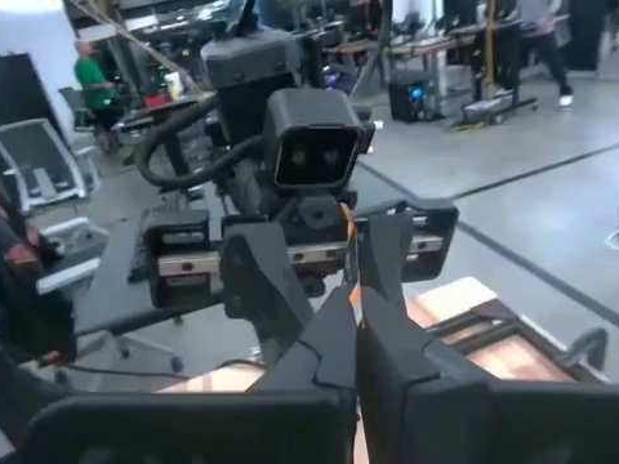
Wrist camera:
Measured from the camera, the closer of the spot at pixel (472, 38) and the spot at pixel (397, 375) is the spot at pixel (397, 375).
The estimated depth of the spot at pixel (230, 334) from the camera is 2.10 metres.
The distance from the camera to the spot at pixel (529, 255) comes out to 2.36 metres.
The distance between the lens and the spot at pixel (613, 259) is 2.19 metres.
